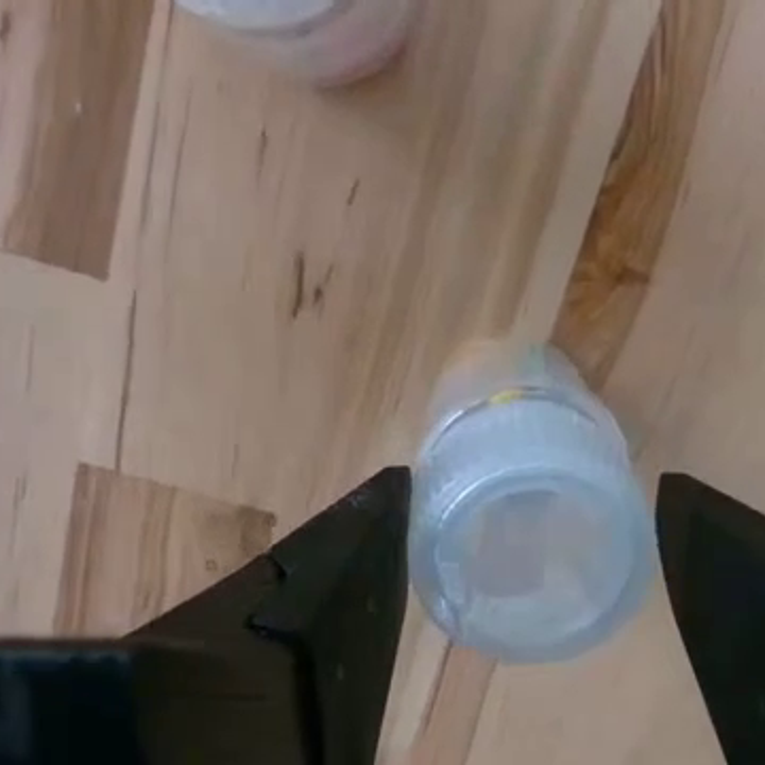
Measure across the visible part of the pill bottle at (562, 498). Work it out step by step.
Physical span ≈ 3.2 cm
Endpoints: (411, 498), (647, 498)
Span in pixels = 647 - 411 = 236 px
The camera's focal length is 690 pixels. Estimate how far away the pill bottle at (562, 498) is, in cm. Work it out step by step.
Distance = focal length × physical span / span in pixels = 690 × 3.2 / 236 = 9.4 cm
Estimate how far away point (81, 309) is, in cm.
13.8
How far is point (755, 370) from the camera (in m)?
0.14
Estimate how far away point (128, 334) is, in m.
0.14
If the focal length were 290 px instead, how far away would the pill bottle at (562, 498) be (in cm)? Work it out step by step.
Distance = focal length × physical span / span in pixels = 290 × 3.2 / 236 = 3.9 cm
